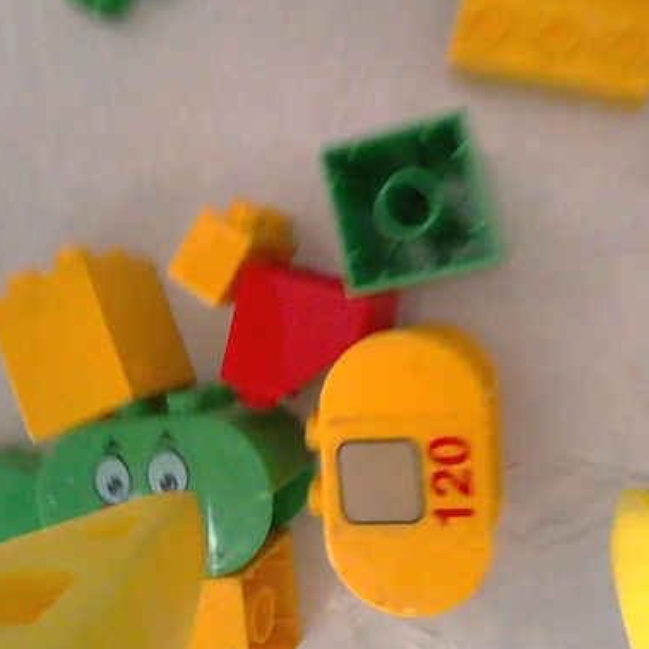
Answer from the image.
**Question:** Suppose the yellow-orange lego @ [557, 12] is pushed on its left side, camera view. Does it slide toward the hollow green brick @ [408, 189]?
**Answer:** No

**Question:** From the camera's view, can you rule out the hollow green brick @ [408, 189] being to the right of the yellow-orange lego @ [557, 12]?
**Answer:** Yes

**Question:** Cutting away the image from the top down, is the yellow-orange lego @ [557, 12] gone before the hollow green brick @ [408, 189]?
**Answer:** Yes

